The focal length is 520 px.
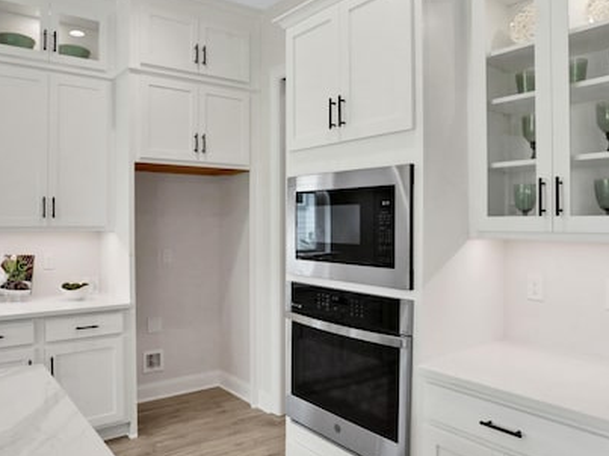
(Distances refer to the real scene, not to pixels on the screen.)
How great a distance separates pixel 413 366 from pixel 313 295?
613mm

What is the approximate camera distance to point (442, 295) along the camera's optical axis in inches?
82.4

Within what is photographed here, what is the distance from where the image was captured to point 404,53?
2058 millimetres

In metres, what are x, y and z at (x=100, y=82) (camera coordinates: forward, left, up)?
(3.40, 1.37, 0.98)

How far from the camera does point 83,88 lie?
3325mm

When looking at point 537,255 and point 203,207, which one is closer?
point 537,255

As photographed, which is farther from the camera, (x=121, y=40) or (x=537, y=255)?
(x=121, y=40)

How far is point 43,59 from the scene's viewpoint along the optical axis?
3.14 meters

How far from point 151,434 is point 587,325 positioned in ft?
8.71

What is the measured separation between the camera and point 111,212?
11.4 ft

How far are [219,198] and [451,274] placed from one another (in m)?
2.58

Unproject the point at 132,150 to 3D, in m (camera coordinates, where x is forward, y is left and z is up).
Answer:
(3.26, 1.11, 0.50)

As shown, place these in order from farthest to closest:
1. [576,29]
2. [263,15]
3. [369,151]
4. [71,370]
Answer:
1. [263,15]
2. [71,370]
3. [369,151]
4. [576,29]

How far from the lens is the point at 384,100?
2.14 metres

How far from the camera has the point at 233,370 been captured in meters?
4.20

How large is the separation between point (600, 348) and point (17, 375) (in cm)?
215

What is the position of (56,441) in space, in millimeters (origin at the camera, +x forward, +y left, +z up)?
(1198, 583, -501)

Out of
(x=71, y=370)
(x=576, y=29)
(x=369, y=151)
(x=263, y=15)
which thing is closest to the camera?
(x=576, y=29)

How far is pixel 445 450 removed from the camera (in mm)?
1941

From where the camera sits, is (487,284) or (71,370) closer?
(487,284)

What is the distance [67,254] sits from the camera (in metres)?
3.59

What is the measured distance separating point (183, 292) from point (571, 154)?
306 centimetres

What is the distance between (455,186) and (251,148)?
2.00 m
